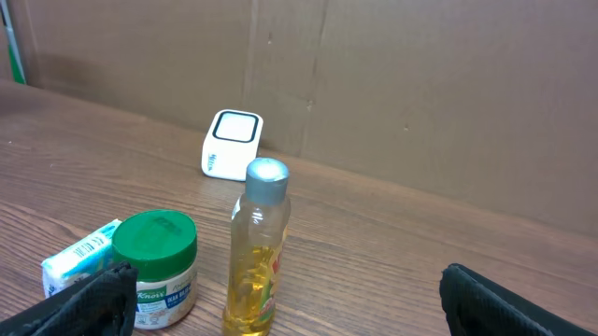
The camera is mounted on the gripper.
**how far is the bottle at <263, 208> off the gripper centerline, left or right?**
left: 1.0 inches

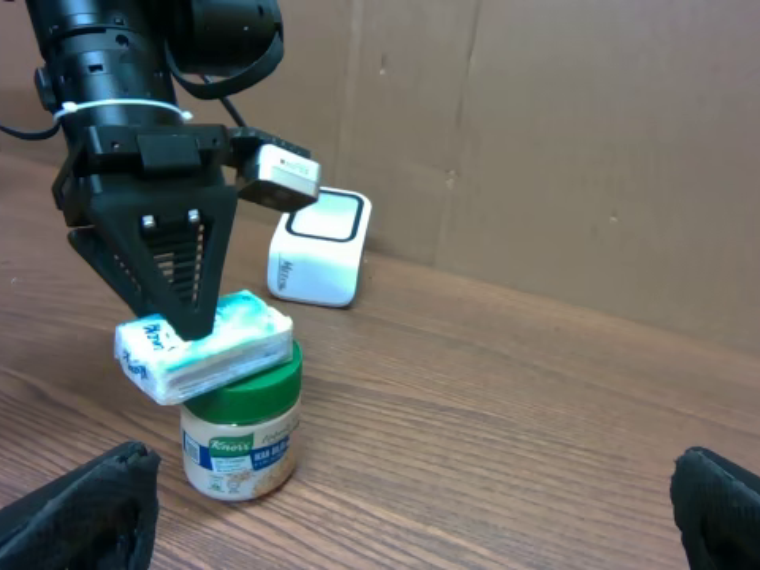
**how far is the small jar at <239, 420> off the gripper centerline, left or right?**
left: 3.8 inches

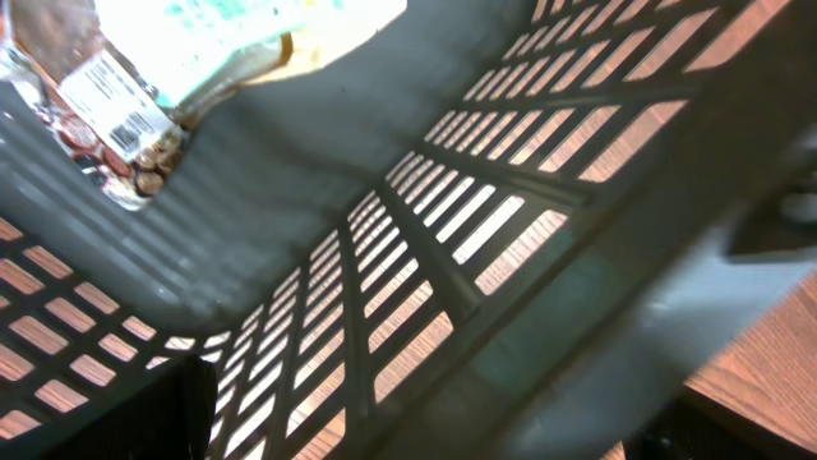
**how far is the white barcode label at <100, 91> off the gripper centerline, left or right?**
left: 6.6 inches

